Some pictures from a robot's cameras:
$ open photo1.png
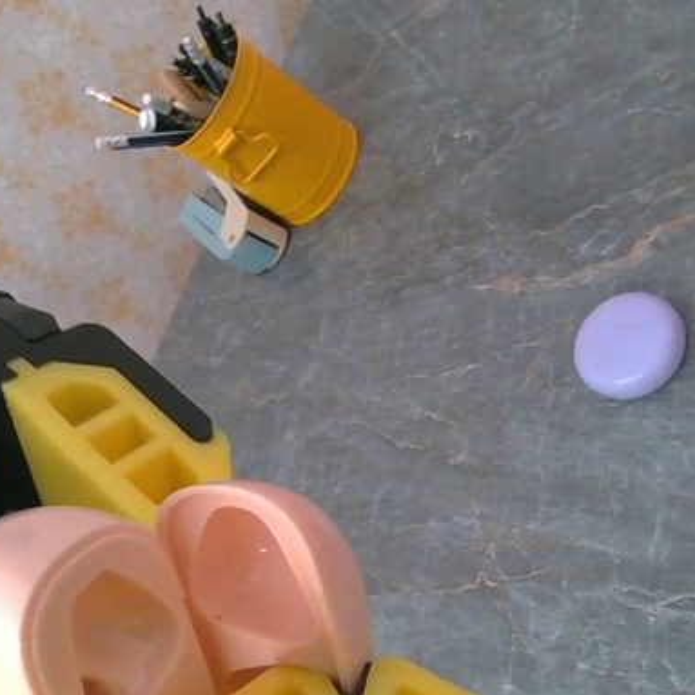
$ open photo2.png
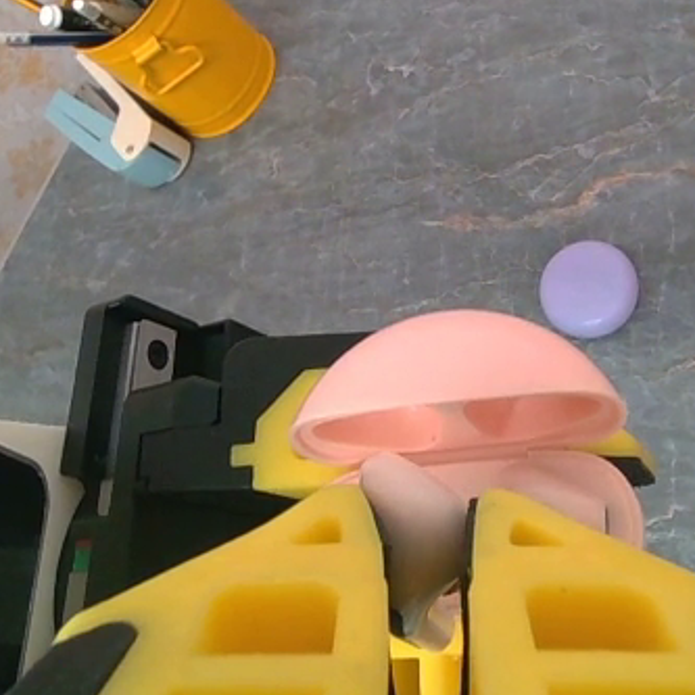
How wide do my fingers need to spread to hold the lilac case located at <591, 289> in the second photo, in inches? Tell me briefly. About 1.9 inches, judging by the image.
